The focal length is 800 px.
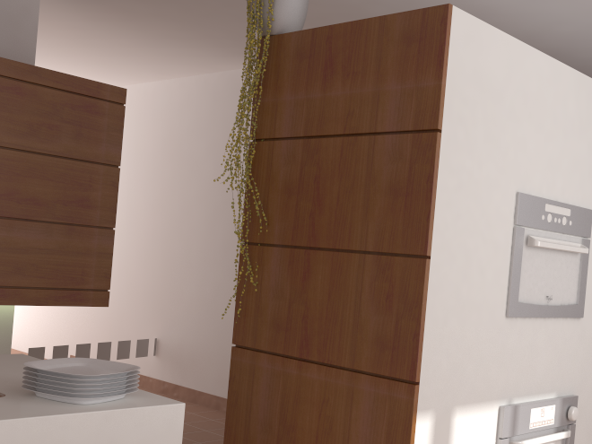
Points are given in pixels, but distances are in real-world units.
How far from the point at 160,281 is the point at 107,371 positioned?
4568 mm

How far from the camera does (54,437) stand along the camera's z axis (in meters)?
1.65

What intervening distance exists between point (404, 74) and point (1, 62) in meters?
2.26

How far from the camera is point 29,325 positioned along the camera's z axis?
790 cm

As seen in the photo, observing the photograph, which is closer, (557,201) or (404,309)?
(404,309)

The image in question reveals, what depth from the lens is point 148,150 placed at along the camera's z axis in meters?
6.69

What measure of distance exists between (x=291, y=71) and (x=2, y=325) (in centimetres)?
238

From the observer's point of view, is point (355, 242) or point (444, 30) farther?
point (355, 242)

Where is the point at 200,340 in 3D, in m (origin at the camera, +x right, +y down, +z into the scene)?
(-0.72, 0.89, 5.99)

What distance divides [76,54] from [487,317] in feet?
14.0

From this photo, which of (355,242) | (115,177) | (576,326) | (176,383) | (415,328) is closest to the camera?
(415,328)

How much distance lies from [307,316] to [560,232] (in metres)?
1.07

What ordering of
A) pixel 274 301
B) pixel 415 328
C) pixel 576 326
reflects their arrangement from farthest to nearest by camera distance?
pixel 576 326
pixel 274 301
pixel 415 328

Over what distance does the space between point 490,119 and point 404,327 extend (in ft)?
2.56

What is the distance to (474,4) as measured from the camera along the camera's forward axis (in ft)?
13.1

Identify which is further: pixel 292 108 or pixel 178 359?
pixel 178 359

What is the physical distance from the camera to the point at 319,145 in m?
2.86

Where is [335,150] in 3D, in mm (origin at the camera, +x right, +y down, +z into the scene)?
(138, -251, 2805)

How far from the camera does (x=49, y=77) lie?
417 cm

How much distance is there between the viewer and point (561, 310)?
3.11 meters

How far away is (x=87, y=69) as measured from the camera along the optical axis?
6.51m

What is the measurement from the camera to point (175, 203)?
637cm

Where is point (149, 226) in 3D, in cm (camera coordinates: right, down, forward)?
(-119, 4, 660)
